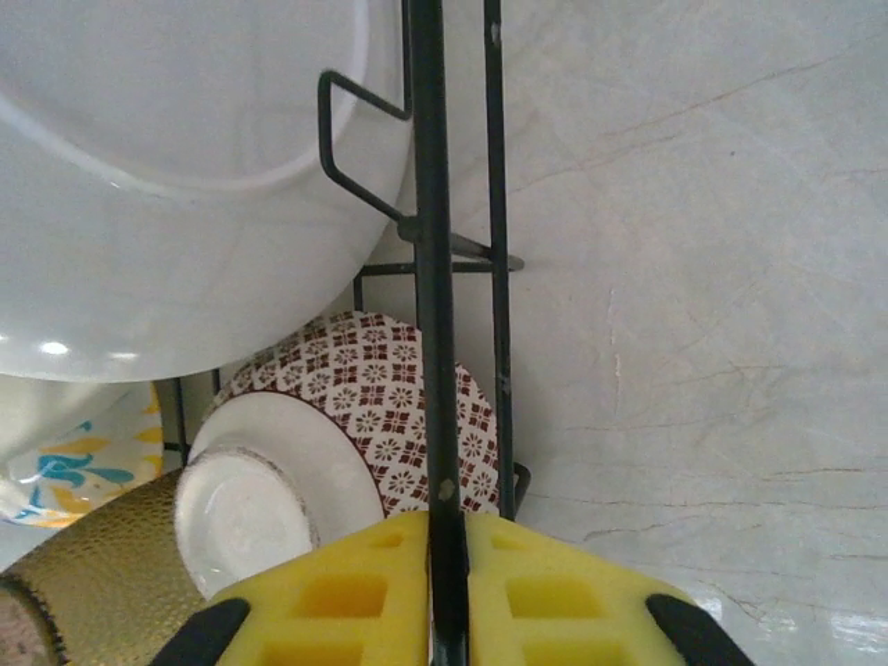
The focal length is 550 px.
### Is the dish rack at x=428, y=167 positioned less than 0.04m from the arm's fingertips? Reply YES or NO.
NO

